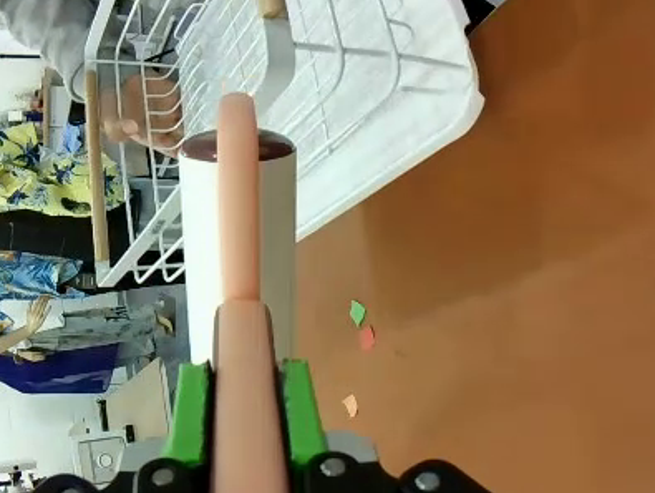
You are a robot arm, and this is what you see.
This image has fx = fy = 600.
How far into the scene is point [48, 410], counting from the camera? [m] Approximately 4.650 m.
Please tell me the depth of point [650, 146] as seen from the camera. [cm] Approximately 33.9 cm.
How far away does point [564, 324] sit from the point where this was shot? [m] Approximately 0.402 m.
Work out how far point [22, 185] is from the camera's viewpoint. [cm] Approximately 151.7 cm.
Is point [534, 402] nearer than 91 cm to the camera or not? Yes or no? Yes.
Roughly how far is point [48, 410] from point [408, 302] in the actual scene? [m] Approximately 4.976 m.
